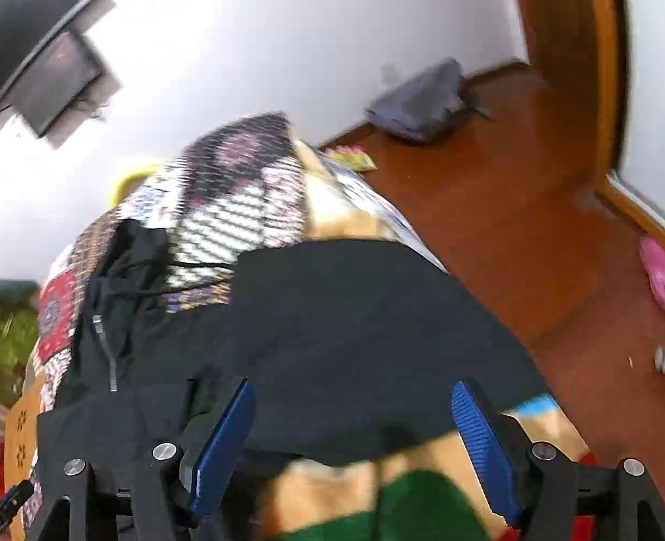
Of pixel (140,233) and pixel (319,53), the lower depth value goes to pixel (140,233).
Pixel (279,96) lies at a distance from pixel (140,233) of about 3.4 feet.
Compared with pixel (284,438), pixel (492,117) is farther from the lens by 3.6 feet.
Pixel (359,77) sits 4.5 feet from the camera.
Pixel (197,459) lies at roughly 0.2 feet from the camera.
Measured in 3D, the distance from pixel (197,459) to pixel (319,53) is 5.0 feet.
